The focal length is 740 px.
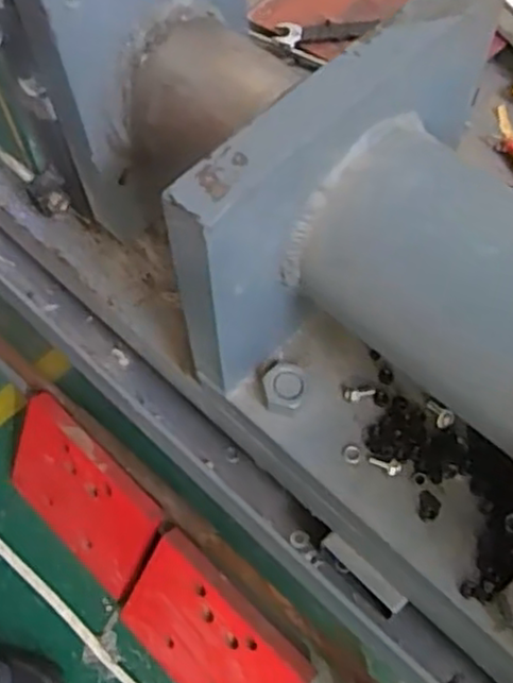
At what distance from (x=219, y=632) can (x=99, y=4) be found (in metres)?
0.815

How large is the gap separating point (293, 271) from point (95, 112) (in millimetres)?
146

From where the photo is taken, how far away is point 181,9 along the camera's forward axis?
403mm

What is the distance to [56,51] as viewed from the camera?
371 mm

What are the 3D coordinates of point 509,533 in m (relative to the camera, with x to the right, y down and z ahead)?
(0.129, 0.098, 0.377)

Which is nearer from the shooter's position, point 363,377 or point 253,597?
point 363,377

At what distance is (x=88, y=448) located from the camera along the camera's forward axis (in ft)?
3.492

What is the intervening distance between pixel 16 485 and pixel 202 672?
427 millimetres

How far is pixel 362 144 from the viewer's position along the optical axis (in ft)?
1.117

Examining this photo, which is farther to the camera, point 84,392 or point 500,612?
point 84,392

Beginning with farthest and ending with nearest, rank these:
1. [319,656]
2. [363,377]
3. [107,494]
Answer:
[107,494] > [319,656] > [363,377]

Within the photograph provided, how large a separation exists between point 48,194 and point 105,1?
5.77 inches

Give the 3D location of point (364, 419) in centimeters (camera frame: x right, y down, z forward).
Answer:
(6.1, 4.4, 41.5)

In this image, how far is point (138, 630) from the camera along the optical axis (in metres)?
1.086

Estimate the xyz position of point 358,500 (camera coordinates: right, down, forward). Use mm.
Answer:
(54, 85, 394)

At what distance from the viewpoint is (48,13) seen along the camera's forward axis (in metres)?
0.352

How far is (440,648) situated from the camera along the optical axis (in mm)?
450

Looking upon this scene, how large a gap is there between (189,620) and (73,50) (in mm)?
819

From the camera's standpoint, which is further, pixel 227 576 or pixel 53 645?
pixel 53 645

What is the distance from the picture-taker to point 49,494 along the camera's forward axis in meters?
1.148

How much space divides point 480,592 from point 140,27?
33.7 cm

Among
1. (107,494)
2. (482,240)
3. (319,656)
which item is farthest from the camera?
(107,494)

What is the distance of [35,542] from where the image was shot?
1.186 meters
